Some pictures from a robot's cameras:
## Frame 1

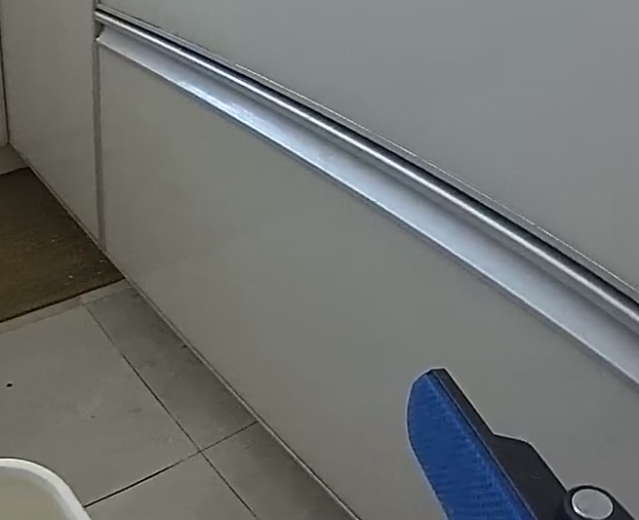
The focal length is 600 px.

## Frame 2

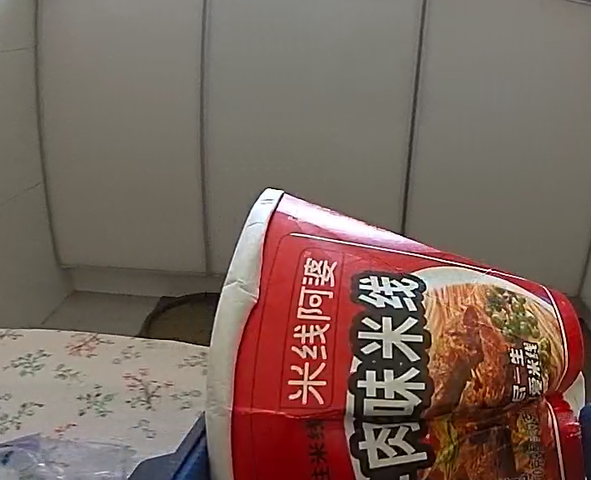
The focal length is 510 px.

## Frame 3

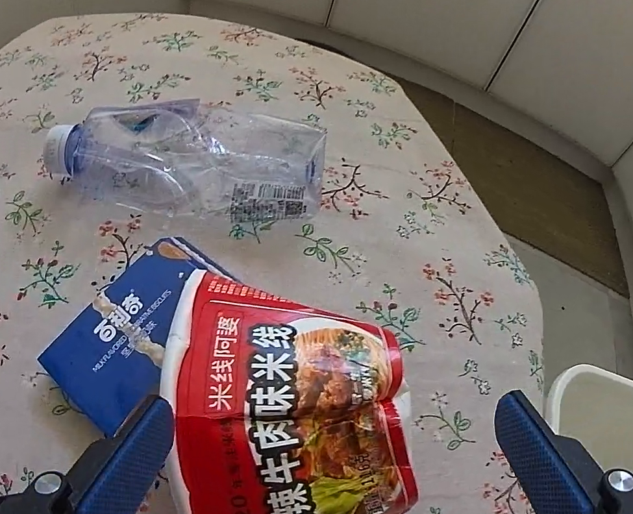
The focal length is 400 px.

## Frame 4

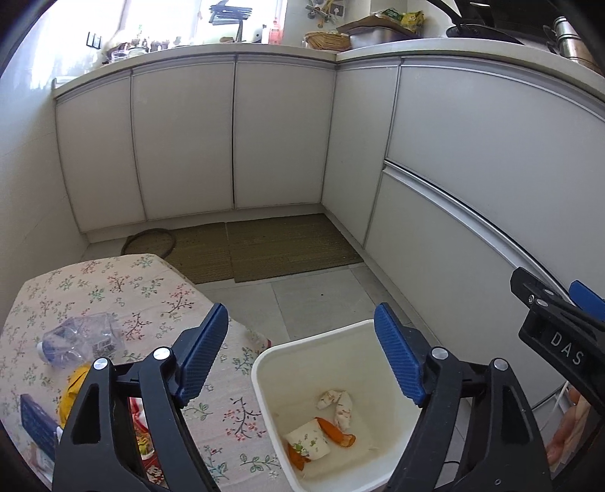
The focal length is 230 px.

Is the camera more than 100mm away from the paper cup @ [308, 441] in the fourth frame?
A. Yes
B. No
A
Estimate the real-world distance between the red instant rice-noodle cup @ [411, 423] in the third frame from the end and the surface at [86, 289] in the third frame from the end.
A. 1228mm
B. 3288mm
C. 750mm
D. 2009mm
A
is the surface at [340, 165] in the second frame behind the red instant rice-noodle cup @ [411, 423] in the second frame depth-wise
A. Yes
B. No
A
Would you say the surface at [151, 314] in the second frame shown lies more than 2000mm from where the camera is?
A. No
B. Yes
A
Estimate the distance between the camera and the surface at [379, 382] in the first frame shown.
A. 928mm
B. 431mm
B
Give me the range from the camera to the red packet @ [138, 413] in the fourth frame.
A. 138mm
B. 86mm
A
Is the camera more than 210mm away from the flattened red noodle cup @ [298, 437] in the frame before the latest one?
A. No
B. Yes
A
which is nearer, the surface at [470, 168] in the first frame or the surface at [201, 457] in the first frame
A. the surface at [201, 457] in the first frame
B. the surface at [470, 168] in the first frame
B
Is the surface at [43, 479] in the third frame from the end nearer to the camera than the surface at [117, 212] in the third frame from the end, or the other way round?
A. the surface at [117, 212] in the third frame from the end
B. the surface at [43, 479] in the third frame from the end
B
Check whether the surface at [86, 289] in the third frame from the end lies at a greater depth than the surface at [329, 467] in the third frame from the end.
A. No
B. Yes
B
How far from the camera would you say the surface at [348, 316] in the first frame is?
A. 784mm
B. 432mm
B
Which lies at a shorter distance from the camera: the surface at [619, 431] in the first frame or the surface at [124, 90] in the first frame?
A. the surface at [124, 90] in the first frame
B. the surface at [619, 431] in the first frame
B
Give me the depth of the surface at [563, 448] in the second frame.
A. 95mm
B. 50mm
A
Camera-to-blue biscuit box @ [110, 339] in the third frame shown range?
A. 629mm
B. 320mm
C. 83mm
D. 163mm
D
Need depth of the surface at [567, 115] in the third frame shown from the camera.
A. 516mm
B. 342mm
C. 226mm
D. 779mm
D
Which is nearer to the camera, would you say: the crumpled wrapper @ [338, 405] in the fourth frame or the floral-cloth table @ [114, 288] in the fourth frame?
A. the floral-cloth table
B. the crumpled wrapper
A
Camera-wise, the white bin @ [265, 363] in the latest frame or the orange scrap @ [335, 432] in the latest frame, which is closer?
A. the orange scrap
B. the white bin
B
